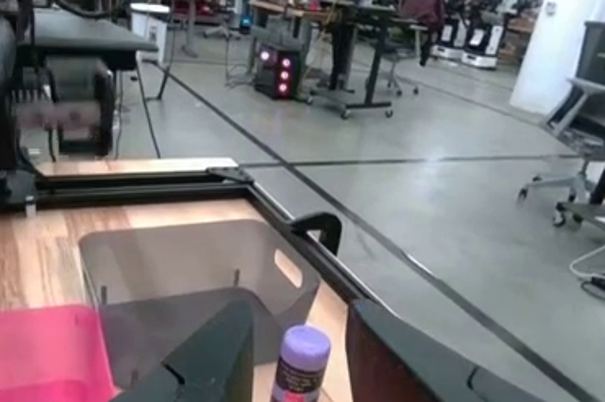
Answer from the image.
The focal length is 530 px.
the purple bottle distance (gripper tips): 26 centimeters
